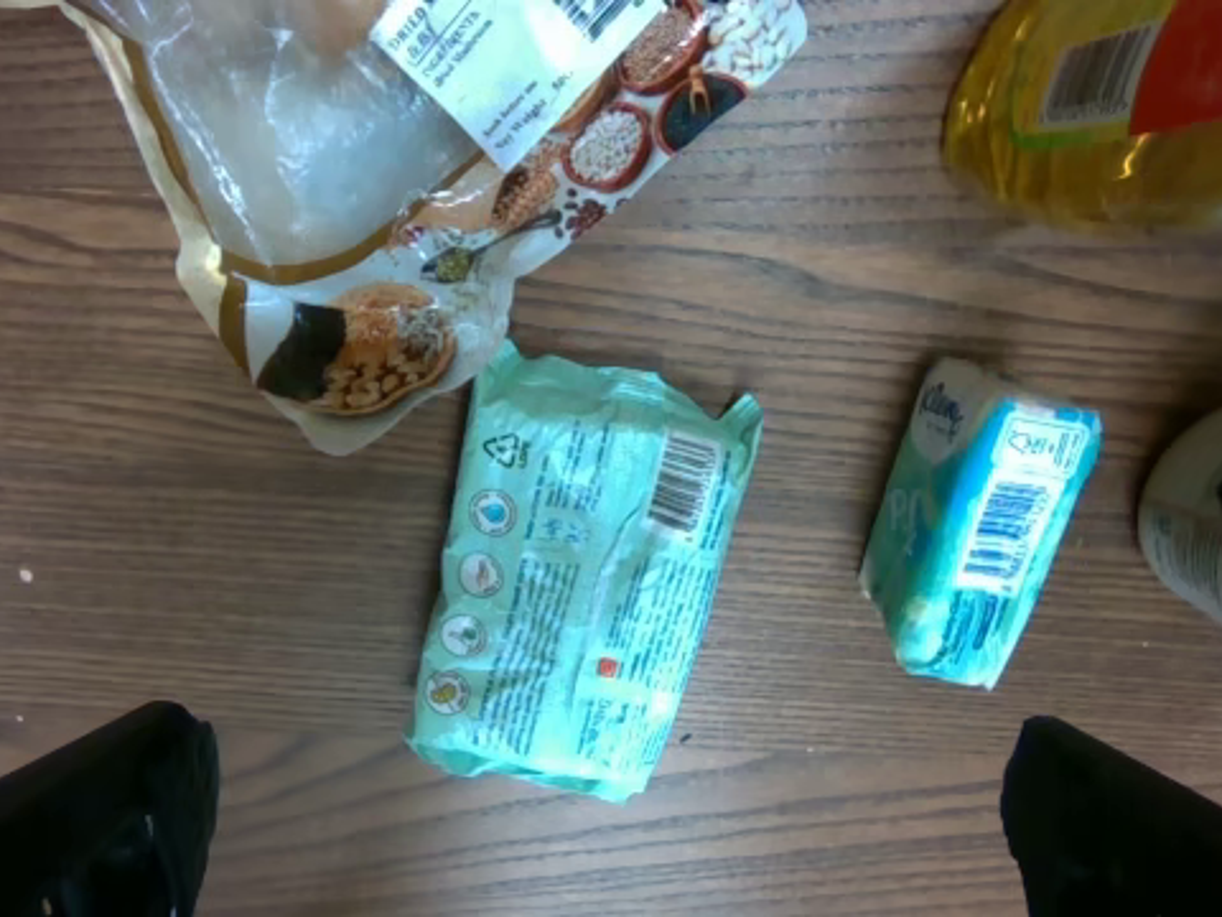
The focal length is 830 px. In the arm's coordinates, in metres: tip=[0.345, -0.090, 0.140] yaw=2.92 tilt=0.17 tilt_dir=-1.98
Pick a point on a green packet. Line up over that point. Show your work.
Green packet: pixel (604, 472)
Where the gripper would land: (585, 452)
Offset right in the picture ≈ 0.004 m
Offset up in the picture ≈ -0.006 m
Picture right, in the arm's axes = (cos(yaw), sin(yaw)) = (cos(2.92), sin(2.92)) = (-0.976, 0.220)
Picture up, in the arm's axes = (-sin(yaw), cos(yaw)) = (-0.220, -0.976)
Move = offset right * picture right + offset up * picture up = 0.004 * (-0.976, 0.220) + (-0.006) * (-0.220, -0.976) = (-0.003, 0.007) m
New position = tip + move = (0.345, -0.090) + (-0.003, 0.007) = (0.342, -0.083) m
Distance to move = sqrt((-0.003)^2 + 0.007^2) = 0.008 m
Lined up already (within 0.02 m)? 0.008 < 0.02, so yes
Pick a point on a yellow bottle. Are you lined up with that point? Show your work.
Yellow bottle: pixel (1151, 113)
Where the gripper would land: (585, 452)
Offset right in the picture ≈ 0.093 m
Offset up in the picture ≈ 0.076 m
Picture right, in the arm's axes = (cos(yaw), sin(yaw)) = (cos(2.92), sin(2.92)) = (-0.976, 0.220)
Picture up, in the arm's axes = (-sin(yaw), cos(yaw)) = (-0.220, -0.976)
Move = offset right * picture right + offset up * picture up = 0.093 * (-0.976, 0.220) + 0.076 * (-0.220, -0.976) = (-0.107, -0.054) m
New position = tip + move = (0.345, -0.090) + (-0.107, -0.054) = (0.238, -0.144) m
Distance to move = sqrt((-0.107)^2 + (-0.054)^2) = 0.120 m
Lined up (within 0.02 m)? 0.120 >= 0.02, so no
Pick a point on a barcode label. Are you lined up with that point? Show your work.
Barcode label: pixel (688, 469)
Where the gripper would land: (585, 452)
Offset right in the picture ≈ 0.027 m
Offset up in the picture ≈ -0.005 m
Picture right, in the arm's axes = (cos(yaw), sin(yaw)) = (cos(2.92), sin(2.92)) = (-0.976, 0.220)
Picture up, in the arm's axes = (-sin(yaw), cos(yaw)) = (-0.220, -0.976)
Move = offset right * picture right + offset up * picture up = 0.027 * (-0.976, 0.220) + (-0.005) * (-0.220, -0.976) = (-0.025, 0.011) m
New position = tip + move = (0.345, -0.090) + (-0.025, 0.011) = (0.320, -0.079) m
Distance to move = sqrt((-0.025)^2 + 0.011^2) = 0.027 m
Lined up (within 0.02 m)? 0.027 >= 0.02, so no
